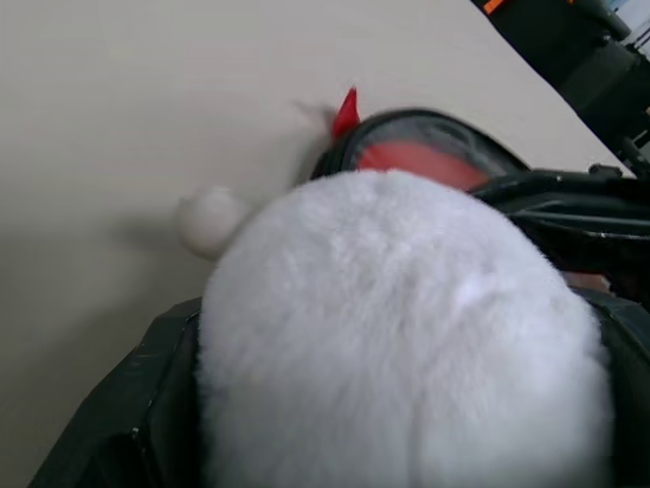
Find the distance between the fluffy white-grey ball at column 394, row 353 and the camera. Report lengths in centimeters. Digits only.
6.5
What distance is point column 468, row 139 from the camera at, in centimeters? Digits only.
23.6
How far are the fluffy white-grey ball at column 394, row 353 and point column 535, row 451 from each other, in centimeters? Digits only.
2.4
How distant is point column 223, row 444 from point column 461, row 290, in centimeters? Digits only.
4.1
Guess how far point column 487, row 224 is from the lens. Report lengths in centimeters. Digits only.
8.0
